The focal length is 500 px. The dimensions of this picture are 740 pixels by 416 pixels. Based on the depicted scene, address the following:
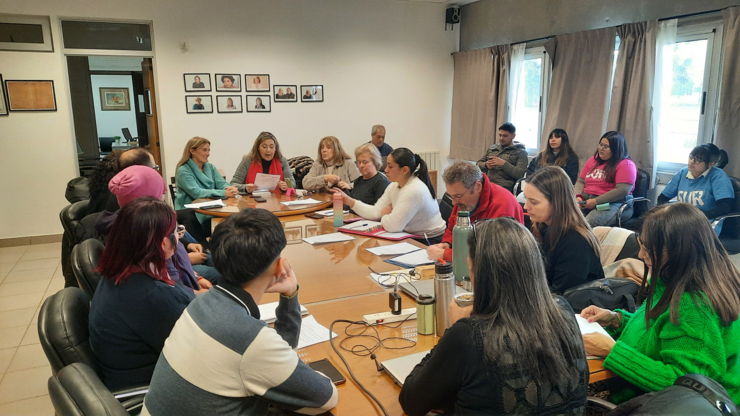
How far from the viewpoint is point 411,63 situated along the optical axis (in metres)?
7.56

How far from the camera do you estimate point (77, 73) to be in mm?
8008

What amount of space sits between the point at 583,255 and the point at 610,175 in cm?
316

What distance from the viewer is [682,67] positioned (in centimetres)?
484

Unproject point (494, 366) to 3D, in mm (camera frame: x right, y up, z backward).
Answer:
(296, -379, -1185)

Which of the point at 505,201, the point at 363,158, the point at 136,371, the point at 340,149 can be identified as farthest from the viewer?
the point at 340,149

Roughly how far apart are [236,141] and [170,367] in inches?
224

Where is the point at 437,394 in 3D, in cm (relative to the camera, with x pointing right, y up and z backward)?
(17, -47, -127)

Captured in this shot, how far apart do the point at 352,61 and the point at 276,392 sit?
6.45 metres

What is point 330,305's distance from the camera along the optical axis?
2.16m

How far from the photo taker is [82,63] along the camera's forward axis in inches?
316

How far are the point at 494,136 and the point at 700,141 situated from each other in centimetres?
274

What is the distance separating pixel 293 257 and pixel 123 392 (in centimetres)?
133

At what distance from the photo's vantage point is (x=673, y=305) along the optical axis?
1483mm

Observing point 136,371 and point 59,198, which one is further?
point 59,198

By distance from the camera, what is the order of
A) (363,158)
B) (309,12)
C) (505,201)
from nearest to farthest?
(505,201), (363,158), (309,12)

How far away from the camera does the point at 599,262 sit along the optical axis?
2234 millimetres

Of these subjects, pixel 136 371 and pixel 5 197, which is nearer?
pixel 136 371

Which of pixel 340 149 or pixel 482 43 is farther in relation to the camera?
pixel 482 43

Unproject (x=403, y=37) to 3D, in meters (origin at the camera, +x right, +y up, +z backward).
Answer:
(0.51, 2.55, -7.43)

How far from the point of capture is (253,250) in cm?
136

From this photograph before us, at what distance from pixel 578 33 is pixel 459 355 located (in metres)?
5.34

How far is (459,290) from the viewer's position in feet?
6.97
